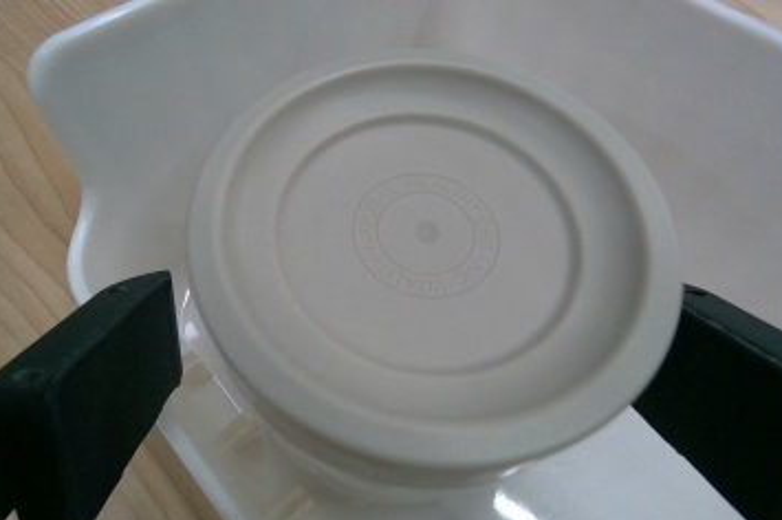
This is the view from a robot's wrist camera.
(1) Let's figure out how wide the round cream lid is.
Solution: Width-wise, the round cream lid comes in at 8 cm.
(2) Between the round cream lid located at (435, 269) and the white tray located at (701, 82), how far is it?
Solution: A straight line from the white tray located at (701, 82) to the round cream lid located at (435, 269) would be 9 cm long.
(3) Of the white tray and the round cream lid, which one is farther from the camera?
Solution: Between the white tray and the round cream lid, the one that lies farther from the camera is the white tray.
